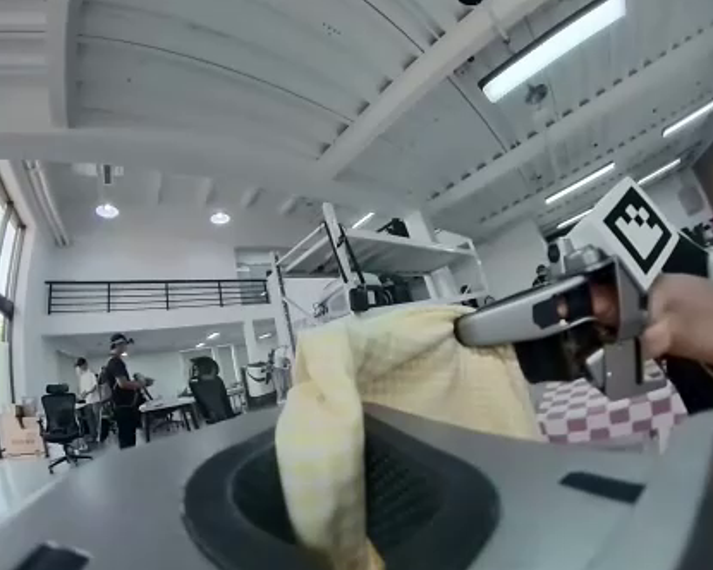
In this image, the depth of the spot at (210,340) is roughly 7.4 m.
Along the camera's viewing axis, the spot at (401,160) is 2.5 m out.
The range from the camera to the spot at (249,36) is 0.9 m.
